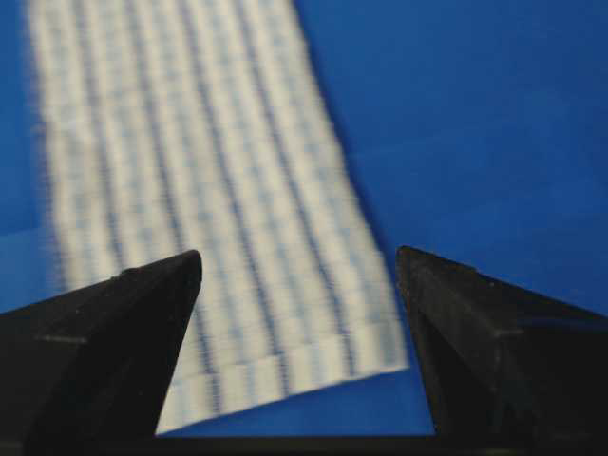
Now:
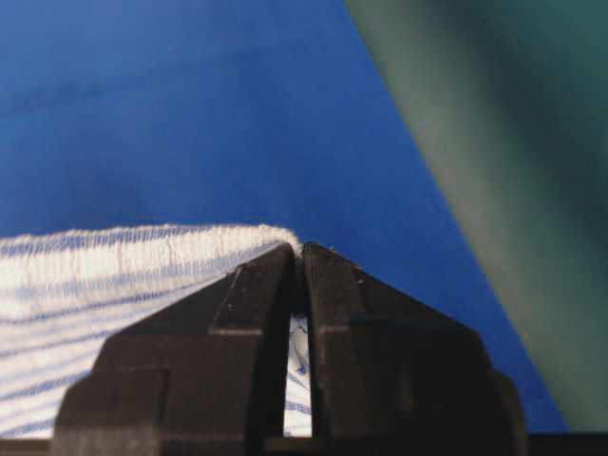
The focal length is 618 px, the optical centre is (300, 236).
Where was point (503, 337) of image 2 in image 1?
out of view
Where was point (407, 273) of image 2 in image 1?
out of view
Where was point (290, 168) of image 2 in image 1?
out of view
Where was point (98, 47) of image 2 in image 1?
out of view
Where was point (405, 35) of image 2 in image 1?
out of view
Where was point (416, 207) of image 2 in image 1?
out of view
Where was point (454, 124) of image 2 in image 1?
out of view
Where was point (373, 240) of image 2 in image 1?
out of view
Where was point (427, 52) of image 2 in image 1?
out of view
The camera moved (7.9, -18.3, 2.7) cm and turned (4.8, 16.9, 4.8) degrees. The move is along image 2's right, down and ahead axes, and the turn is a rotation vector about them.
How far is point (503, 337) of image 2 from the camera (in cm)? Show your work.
Same point in image 1: out of view, so can't triangulate
Estimated depth: about 33.7 cm
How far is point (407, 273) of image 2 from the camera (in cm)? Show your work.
Same point in image 1: out of view, so can't triangulate
Estimated depth: about 34.8 cm
